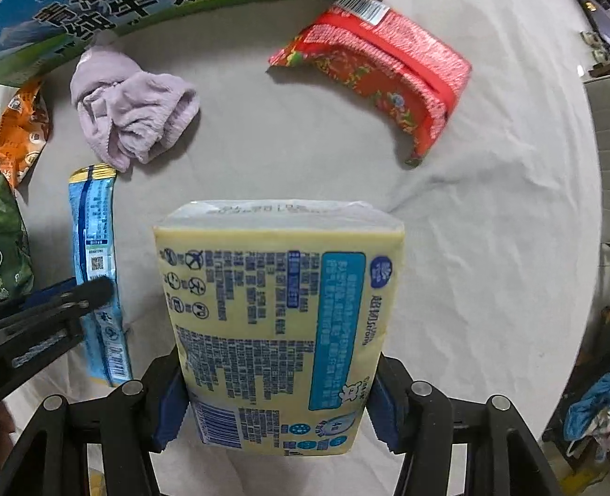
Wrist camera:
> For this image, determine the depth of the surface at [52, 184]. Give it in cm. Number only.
11.4
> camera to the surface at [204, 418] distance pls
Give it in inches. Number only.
3.3
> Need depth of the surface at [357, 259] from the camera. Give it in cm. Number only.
6.6
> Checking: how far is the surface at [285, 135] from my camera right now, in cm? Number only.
11.4
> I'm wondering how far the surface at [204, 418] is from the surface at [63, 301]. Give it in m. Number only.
0.074
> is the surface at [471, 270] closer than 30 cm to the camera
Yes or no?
Yes.
